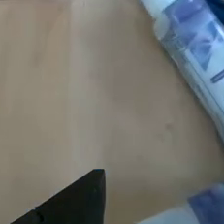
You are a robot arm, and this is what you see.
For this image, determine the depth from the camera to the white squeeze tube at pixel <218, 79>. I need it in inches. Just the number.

4.8

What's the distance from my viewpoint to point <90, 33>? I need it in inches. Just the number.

5.7

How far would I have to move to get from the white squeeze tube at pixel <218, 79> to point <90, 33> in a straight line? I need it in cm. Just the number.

6.1

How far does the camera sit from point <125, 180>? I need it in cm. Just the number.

12.8

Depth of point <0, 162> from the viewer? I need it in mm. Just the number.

130

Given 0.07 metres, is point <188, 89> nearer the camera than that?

No

